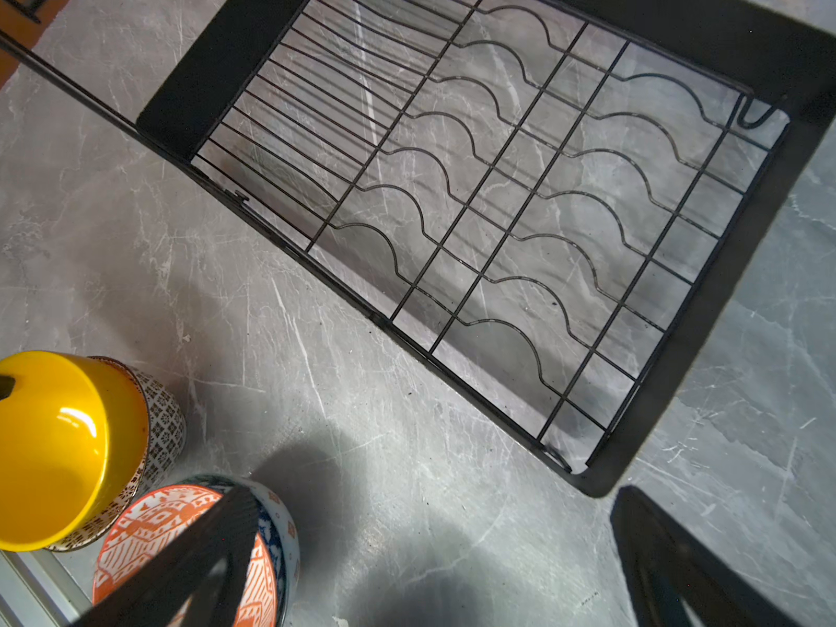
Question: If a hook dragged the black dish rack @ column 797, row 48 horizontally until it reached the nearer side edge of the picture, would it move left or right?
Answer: Right.

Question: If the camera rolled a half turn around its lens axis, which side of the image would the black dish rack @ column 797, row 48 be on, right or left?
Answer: Left.

